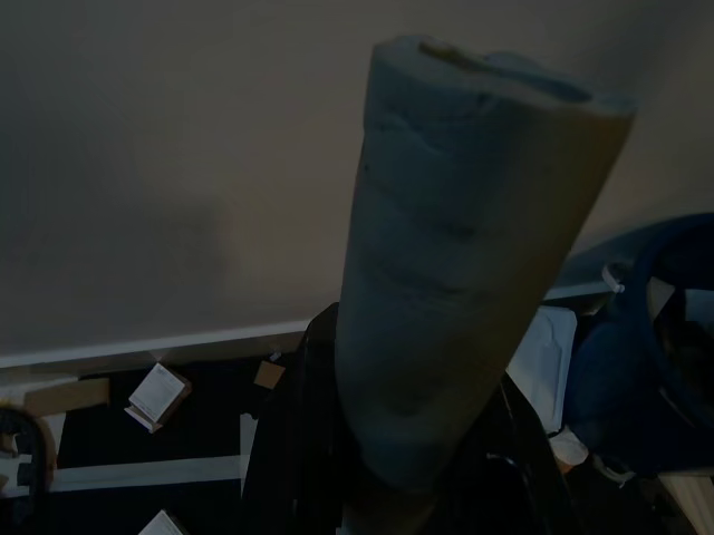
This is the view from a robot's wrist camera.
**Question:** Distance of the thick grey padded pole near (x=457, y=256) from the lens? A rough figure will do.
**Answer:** 2 inches.

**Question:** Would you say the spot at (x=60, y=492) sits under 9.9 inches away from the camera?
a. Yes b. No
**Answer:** b.

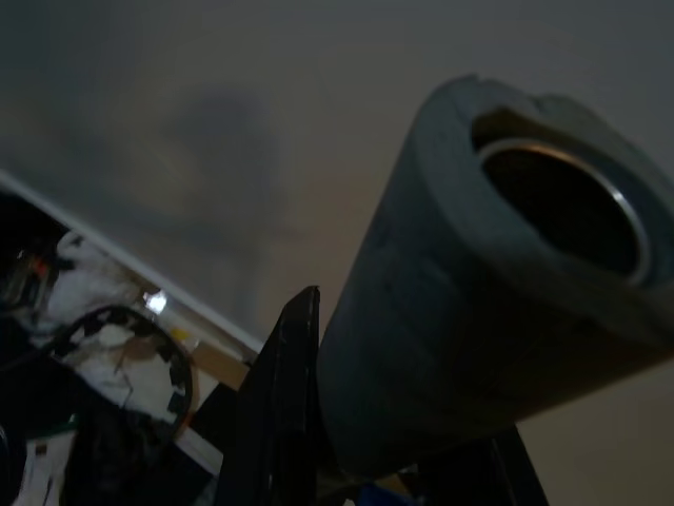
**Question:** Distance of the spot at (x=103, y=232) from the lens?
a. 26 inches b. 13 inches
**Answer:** a.

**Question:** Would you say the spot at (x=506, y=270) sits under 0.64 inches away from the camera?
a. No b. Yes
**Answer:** a.

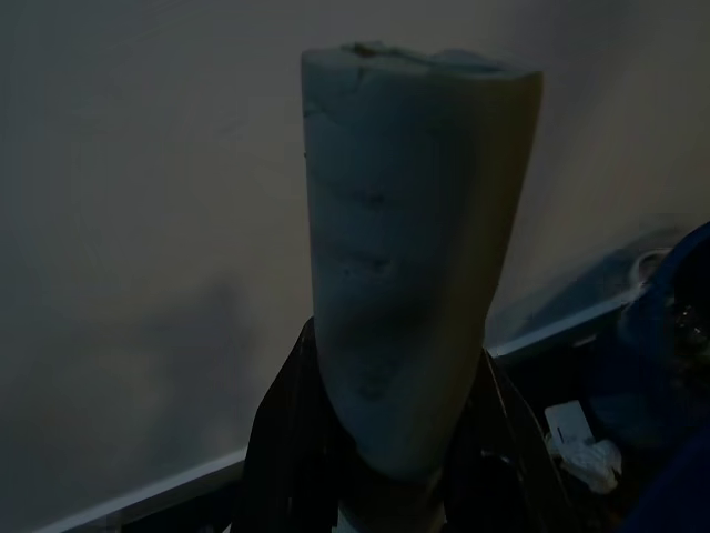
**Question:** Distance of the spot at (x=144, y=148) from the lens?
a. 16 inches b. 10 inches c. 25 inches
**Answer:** b.

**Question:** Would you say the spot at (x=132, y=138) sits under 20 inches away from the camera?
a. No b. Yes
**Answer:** b.

